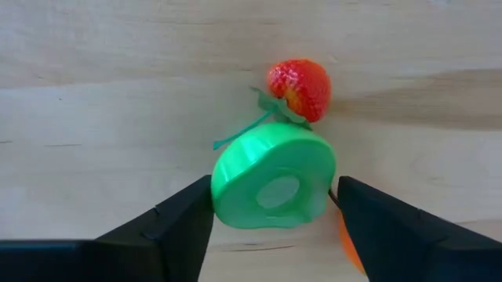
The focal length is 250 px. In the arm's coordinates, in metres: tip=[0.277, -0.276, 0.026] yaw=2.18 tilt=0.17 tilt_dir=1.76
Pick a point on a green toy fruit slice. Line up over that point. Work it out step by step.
Green toy fruit slice: pixel (273, 184)
Where the gripper would land: (276, 187)
Gap right in the image ≈ -0.005 m
Gap up in the image ≈ 0.009 m
Image right, in the arm's axes = (cos(yaw), sin(yaw)) = (cos(2.18), sin(2.18)) = (-0.572, 0.820)
Image up, in the arm's axes = (-sin(yaw), cos(yaw)) = (-0.820, -0.572)
Move = gap right × image right + gap up × image up = -0.005 × (-0.572, 0.820) + 0.009 × (-0.820, -0.572) = (-0.005, -0.009) m
Target = tip + move = (0.277, -0.276) + (-0.005, -0.009) = (0.272, -0.285) m
Distance to move = √((-0.005)² + (-0.009)²) = 0.010 m
Lined up to begin with (within 0.02 m)? 0.010 < 0.02, so yes
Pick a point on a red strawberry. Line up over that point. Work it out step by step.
Red strawberry: pixel (299, 88)
Where the gripper would land: (276, 187)
Gap right in the image ≈ 0.008 m
Gap up in the image ≈ 0.042 m
Image right, in the arm's axes = (cos(yaw), sin(yaw)) = (cos(2.18), sin(2.18)) = (-0.572, 0.820)
Image up, in the arm's axes = (-sin(yaw), cos(yaw)) = (-0.820, -0.572)
Move = gap right × image right + gap up × image up = 0.008 × (-0.572, 0.820) + 0.042 × (-0.820, -0.572) = (-0.039, -0.017) m
Target = tip + move = (0.277, -0.276) + (-0.039, -0.017) = (0.238, -0.293) m
Distance to move = √((-0.039)² + (-0.017)²) = 0.043 m
Lined up to begin with (within 0.02 m)? 0.043 ≥ 0.02, so no
